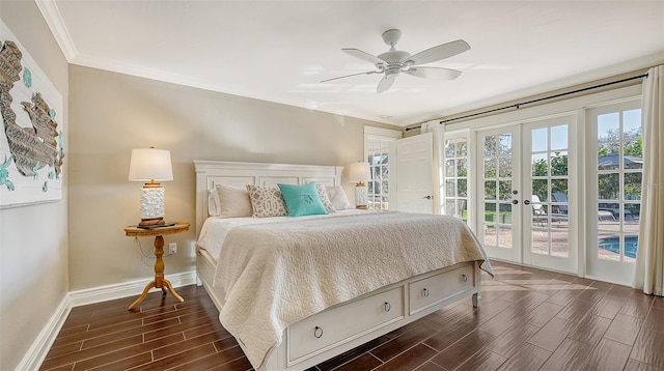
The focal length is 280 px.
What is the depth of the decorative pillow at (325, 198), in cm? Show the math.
Edge pixels: (318, 183), (331, 213)
Actual span ≈ 38.2 cm
Span in pixels = √((331 - 318)² + (213 - 183)²) = 33 px
Distance = focal length × actual span / span in pixels = 280 × 38.2 / 33 = 324.1 cm
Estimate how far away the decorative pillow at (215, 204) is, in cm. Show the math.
Edge pixels: (214, 188), (214, 216)
Actual span ≈ 31.4 cm
Span in pixels = 216 - 188 = 28 px
Distance = focal length × actual span / span in pixels = 280 × 31.4 / 28 = 314.0 cm
